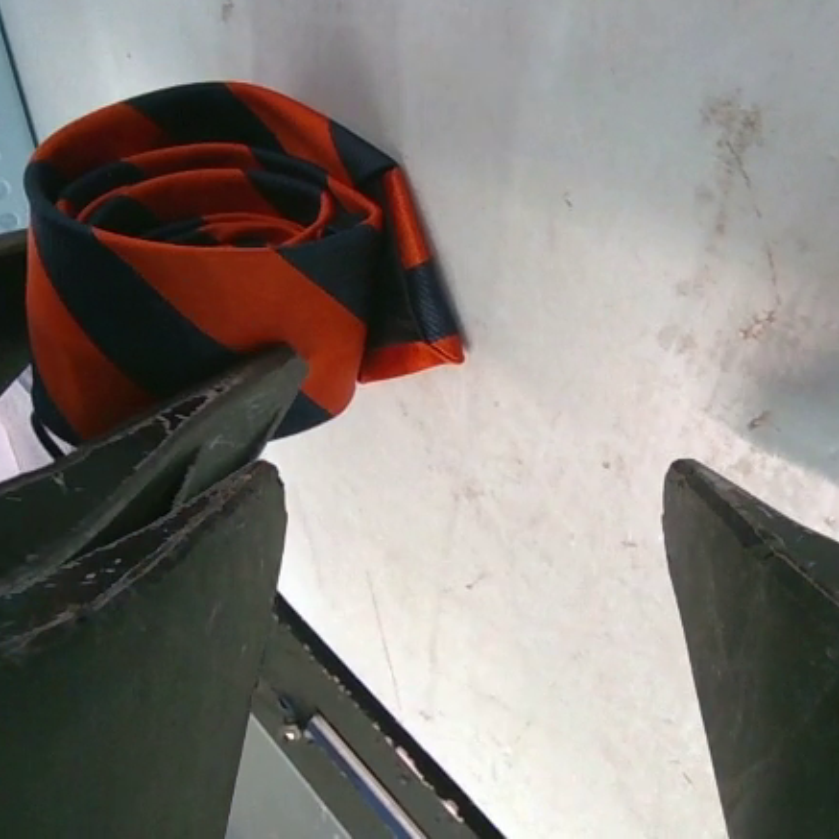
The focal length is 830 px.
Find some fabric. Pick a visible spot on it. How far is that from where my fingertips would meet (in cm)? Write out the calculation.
Where the fingertips would meet: at (469, 479), depth: about 14.9 cm
Fabric: at (265, 196), depth: about 19.3 cm
Ahead = object depth - fingertip depth = 19.3 - 14.9 = 4.4 cm
Right of the fingertips: about -4.8 cm
Down from the fingertips: about -6.0 cm
Total distance = sqrt(ahead^2 + right^2 + down^2) = sqrt(4.4^2 + (-4.8)^2 + (-6.0)^2) = 8.9 cm
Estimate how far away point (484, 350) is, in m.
0.200
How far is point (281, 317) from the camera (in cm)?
18.2
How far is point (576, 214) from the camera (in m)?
0.163
